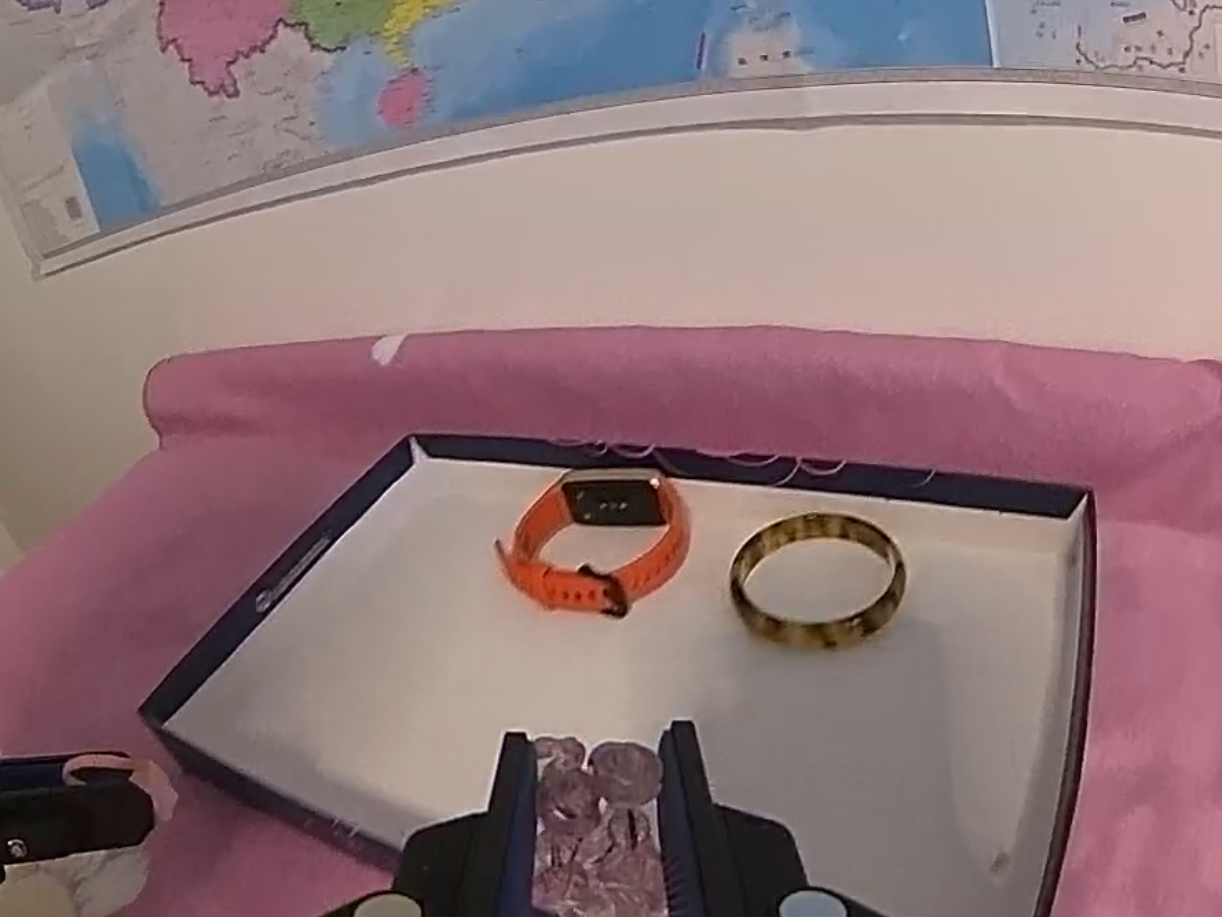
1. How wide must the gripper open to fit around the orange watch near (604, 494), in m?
About 0.069 meters.
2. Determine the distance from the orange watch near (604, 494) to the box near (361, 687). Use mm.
About 121 millimeters.
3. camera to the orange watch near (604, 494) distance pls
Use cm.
About 33.4 centimeters.
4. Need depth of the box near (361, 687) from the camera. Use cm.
About 30.7 centimeters.
